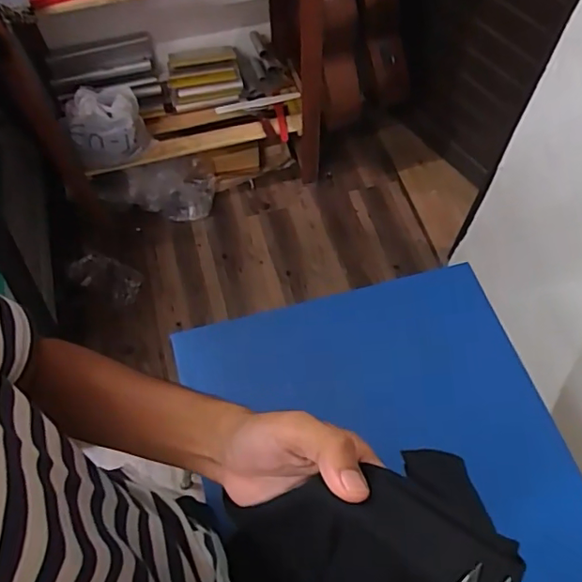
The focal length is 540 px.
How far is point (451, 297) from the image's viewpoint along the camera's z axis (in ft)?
2.78

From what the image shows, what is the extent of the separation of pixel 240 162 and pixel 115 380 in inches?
64.36

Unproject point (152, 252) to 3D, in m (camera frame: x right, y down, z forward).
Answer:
(-0.470, -0.129, 1.824)

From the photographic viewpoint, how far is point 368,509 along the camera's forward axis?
0.852ft

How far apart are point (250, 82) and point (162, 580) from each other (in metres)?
1.73

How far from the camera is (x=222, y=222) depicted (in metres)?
1.90

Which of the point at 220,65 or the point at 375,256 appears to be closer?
the point at 220,65

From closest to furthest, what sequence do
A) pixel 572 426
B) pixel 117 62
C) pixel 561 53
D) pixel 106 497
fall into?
pixel 106 497
pixel 561 53
pixel 572 426
pixel 117 62

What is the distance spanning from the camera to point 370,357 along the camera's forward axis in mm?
832

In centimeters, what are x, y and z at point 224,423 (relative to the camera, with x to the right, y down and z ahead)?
(-4.3, 8.6, 34.7)

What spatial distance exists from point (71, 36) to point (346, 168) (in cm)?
99.3

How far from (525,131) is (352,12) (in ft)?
1.95

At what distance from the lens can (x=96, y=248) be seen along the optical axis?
1789 mm

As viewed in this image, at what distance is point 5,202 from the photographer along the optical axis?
1662 millimetres

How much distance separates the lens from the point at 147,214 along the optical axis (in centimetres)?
191.1

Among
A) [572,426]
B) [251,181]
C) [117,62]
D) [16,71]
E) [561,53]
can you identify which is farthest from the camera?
[251,181]

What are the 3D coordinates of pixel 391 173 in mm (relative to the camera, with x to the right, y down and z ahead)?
(372, -435, 2000)

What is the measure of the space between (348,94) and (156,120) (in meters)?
0.64

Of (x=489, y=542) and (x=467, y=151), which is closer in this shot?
(x=489, y=542)

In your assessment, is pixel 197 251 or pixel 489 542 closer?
pixel 489 542

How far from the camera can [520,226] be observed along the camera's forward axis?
1321mm

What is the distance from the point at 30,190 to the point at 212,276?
2.050 feet

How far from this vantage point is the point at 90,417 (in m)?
0.41
